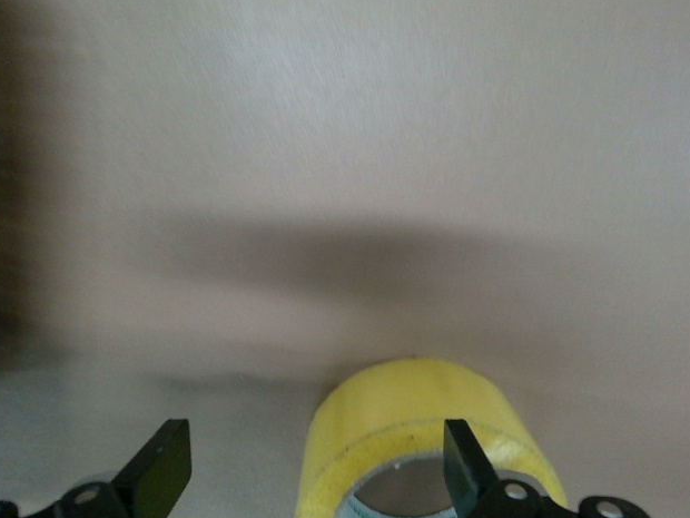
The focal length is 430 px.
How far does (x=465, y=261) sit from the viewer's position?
189 mm

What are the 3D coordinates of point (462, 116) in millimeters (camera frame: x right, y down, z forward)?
(48, -58, 176)

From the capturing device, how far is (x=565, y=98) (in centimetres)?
17.4

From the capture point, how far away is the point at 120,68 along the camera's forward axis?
0.168m

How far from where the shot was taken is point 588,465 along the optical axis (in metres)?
0.214

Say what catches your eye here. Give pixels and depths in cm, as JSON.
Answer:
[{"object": "tape", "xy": [420, 421], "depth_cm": 15.5}]

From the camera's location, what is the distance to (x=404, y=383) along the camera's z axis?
0.179m

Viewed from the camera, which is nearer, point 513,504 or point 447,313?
point 513,504

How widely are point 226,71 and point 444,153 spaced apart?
0.093 meters

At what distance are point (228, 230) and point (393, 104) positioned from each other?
86 mm

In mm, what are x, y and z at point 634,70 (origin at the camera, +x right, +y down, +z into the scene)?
(116, -75, 172)

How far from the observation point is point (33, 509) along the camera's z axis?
0.210 meters

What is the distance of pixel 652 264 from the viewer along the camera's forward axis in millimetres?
191

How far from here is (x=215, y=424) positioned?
0.676 feet

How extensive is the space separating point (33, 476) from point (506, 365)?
0.763 feet

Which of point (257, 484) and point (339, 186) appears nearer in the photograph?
point (339, 186)

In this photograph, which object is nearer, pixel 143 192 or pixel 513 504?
pixel 513 504

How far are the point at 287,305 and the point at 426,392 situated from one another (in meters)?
0.070
